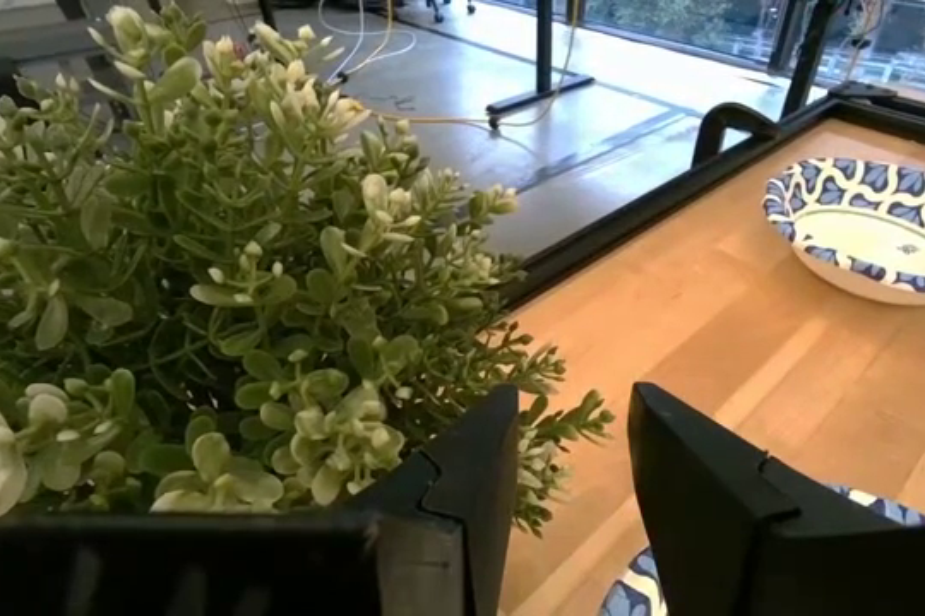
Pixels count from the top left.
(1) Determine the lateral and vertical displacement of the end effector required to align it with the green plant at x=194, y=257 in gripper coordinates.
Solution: Left: 0.077 m; up: 0.028 m
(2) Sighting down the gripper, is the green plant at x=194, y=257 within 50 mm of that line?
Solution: No
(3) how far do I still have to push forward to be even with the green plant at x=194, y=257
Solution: 0.012 m
